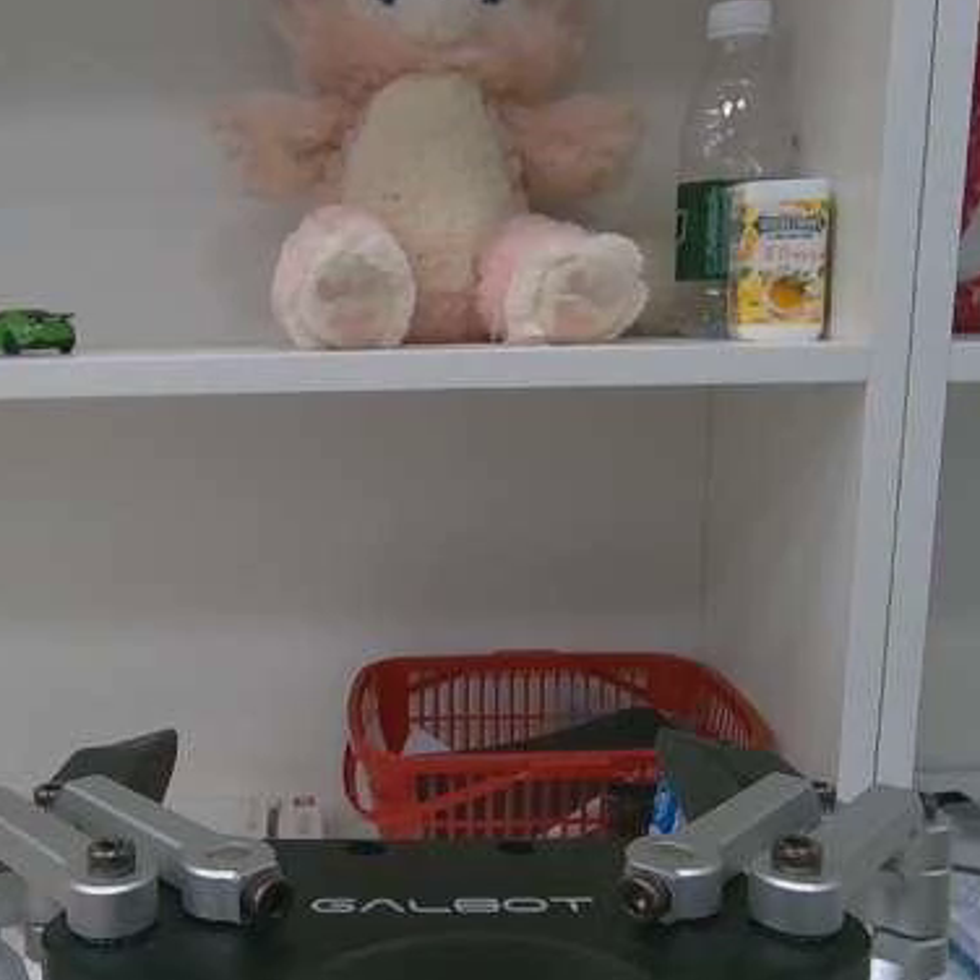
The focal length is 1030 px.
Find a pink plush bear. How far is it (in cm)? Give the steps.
Location: (433, 32)
Opposite edges: (226, 134), (629, 109)
Size in the image = sqrt((629 - 226)**2 + (134 - 109)**2) = 404 px
Real size ~ 23.0 cm
Depth = focal length * real size / size in the image = 1030 * 23.0 / 404 = 58.6 cm
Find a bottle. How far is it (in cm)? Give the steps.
Location: (736, 134)
Opposite edges: (682, 164), (789, 171)
Size in the image = sqrt((789 - 682)**2 + (171 - 164)**2) = 107 px
Real size ~ 5.6 cm
Depth = focal length * real size / size in the image = 1030 * 5.6 / 107 = 53.9 cm
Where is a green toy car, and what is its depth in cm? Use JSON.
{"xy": [11, 332], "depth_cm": 54.5}
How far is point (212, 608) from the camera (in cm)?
75.4
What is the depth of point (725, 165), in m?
0.547
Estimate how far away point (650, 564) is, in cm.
74.2
